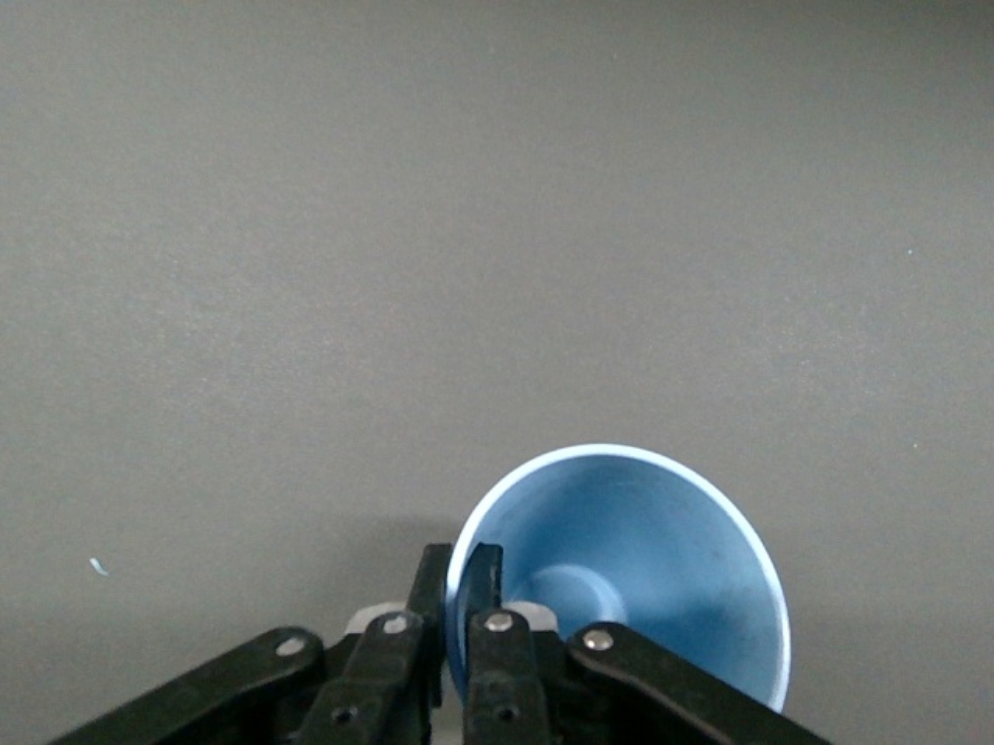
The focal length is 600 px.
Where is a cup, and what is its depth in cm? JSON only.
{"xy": [653, 576], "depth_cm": 19.8}
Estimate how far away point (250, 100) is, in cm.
25.7
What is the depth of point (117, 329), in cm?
24.0
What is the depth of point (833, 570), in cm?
24.7
